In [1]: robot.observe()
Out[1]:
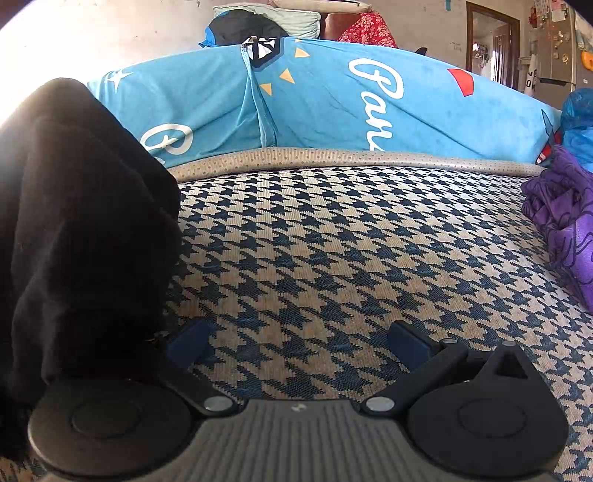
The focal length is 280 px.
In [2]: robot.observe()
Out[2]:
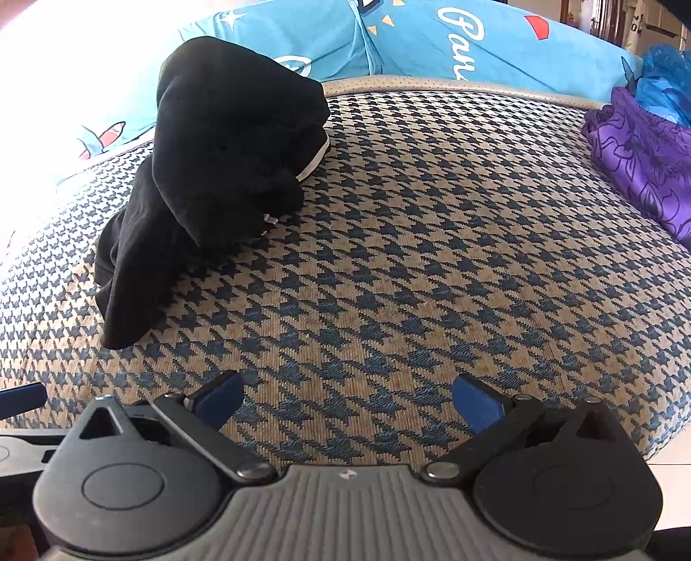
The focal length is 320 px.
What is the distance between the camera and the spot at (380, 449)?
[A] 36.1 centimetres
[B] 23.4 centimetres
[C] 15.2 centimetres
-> [C] 15.2 centimetres
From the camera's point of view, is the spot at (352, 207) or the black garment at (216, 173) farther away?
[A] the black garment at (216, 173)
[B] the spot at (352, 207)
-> [B] the spot at (352, 207)
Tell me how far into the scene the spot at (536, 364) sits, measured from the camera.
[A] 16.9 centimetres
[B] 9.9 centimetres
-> [A] 16.9 centimetres
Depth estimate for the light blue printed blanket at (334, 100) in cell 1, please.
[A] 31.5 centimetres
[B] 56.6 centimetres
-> [A] 31.5 centimetres
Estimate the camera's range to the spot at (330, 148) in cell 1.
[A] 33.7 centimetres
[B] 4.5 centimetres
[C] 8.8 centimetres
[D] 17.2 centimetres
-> [A] 33.7 centimetres
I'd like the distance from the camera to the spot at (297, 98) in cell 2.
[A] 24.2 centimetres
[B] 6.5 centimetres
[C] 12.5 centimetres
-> [A] 24.2 centimetres
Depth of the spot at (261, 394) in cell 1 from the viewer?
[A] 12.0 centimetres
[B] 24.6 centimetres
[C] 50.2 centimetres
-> [A] 12.0 centimetres
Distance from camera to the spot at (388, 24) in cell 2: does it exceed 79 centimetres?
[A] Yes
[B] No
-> [B] No
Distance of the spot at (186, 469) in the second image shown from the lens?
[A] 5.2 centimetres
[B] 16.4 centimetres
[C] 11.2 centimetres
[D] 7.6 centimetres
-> [A] 5.2 centimetres
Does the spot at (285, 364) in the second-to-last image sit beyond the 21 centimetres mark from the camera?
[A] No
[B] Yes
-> [A] No
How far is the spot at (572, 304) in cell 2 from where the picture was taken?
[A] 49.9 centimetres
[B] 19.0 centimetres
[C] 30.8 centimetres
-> [B] 19.0 centimetres
